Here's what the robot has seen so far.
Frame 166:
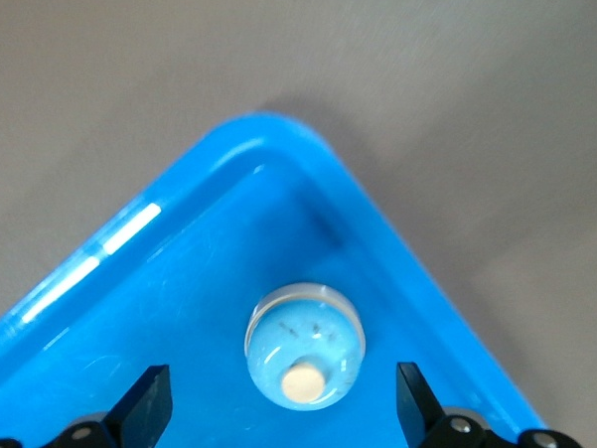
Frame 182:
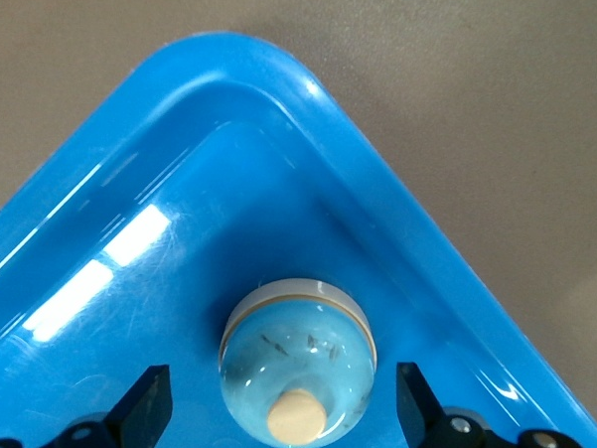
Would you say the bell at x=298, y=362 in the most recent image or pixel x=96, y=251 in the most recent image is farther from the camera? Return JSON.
{"estimate": "pixel x=96, y=251 in the most recent image"}

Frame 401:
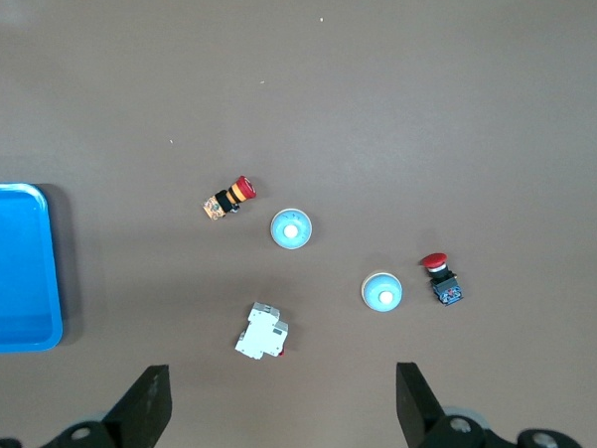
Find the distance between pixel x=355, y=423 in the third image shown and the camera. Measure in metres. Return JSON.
{"estimate_m": 0.645}

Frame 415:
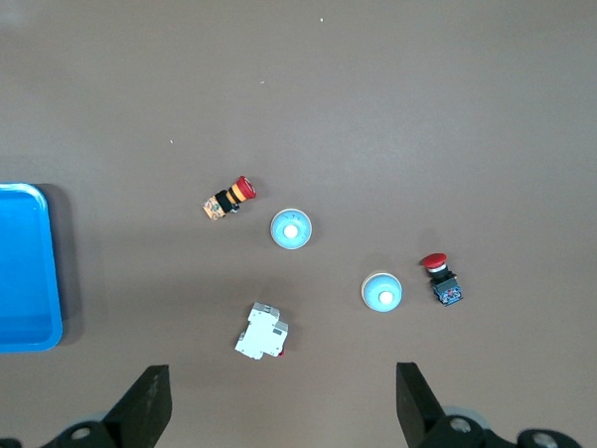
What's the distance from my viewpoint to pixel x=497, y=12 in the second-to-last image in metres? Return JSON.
{"estimate_m": 0.571}

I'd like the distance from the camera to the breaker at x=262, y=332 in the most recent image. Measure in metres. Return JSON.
{"estimate_m": 0.594}

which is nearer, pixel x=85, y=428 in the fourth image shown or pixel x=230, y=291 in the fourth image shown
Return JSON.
{"estimate": "pixel x=85, y=428 in the fourth image shown"}

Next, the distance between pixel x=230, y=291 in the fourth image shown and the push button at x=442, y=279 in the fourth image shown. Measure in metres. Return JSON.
{"estimate_m": 0.338}

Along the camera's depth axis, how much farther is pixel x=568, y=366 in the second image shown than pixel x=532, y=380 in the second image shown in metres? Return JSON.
{"estimate_m": 0.036}

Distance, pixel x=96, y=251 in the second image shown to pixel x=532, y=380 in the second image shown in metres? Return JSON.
{"estimate_m": 0.171}

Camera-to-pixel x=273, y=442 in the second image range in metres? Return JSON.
{"estimate_m": 0.138}

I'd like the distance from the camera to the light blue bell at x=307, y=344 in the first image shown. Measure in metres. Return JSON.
{"estimate_m": 0.181}

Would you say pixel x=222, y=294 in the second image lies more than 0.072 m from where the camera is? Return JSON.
{"estimate": true}

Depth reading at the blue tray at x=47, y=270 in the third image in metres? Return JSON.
{"estimate_m": 0.588}

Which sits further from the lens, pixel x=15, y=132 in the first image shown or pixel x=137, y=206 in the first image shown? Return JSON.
{"estimate": "pixel x=15, y=132 in the first image shown"}

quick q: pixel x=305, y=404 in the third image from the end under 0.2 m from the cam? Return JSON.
{"estimate": true}

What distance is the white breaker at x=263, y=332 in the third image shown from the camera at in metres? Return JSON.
{"estimate_m": 0.594}

